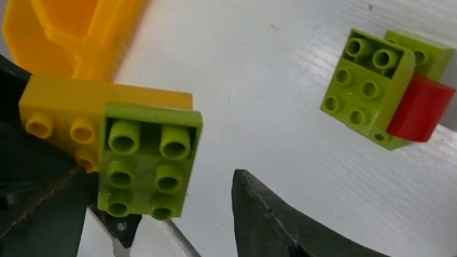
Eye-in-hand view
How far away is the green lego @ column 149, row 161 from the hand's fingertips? Approximately 1.2 centimeters.
